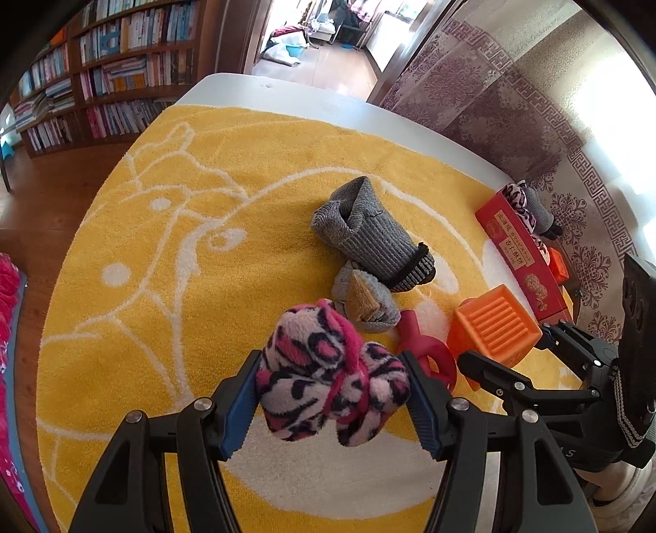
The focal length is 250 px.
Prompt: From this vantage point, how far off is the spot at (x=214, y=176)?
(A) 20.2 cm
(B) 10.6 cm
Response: (A)

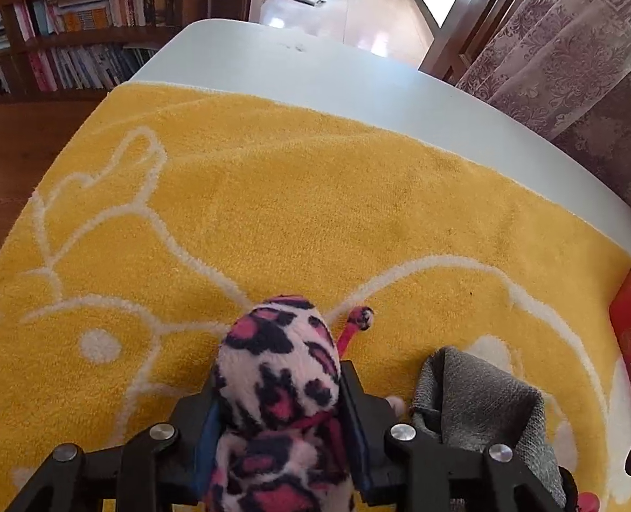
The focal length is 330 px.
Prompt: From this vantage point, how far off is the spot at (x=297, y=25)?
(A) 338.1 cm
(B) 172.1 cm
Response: (B)

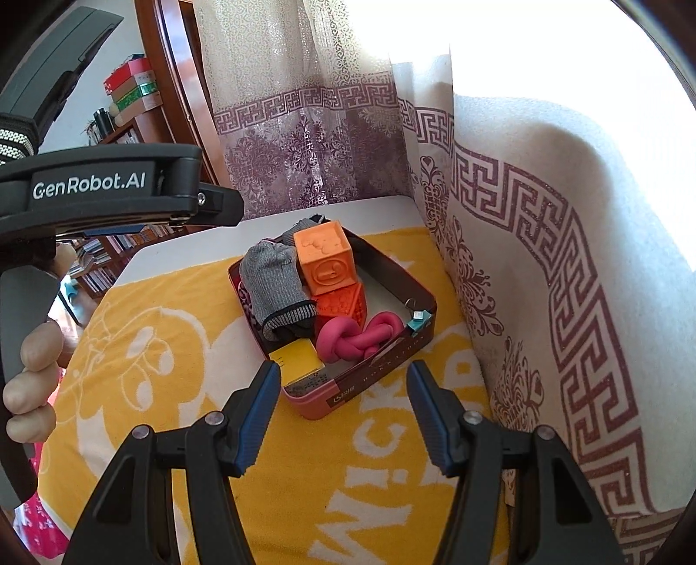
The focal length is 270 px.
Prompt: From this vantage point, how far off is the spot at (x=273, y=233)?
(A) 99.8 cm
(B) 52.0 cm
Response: (B)

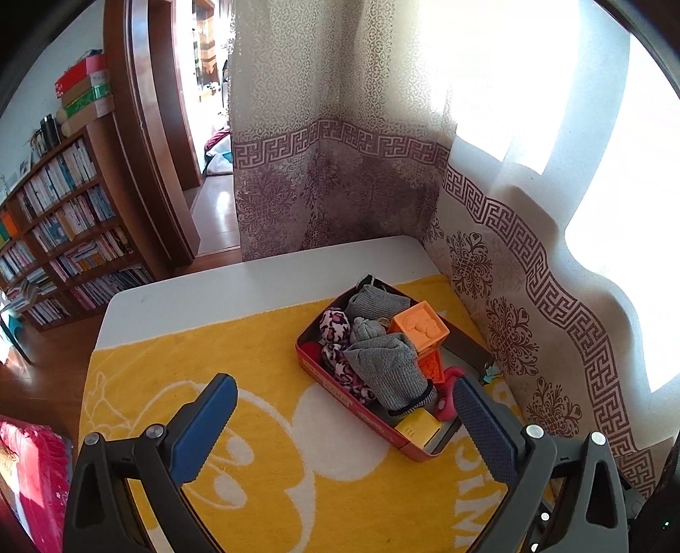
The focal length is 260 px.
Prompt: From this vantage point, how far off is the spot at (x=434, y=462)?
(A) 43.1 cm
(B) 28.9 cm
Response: (B)

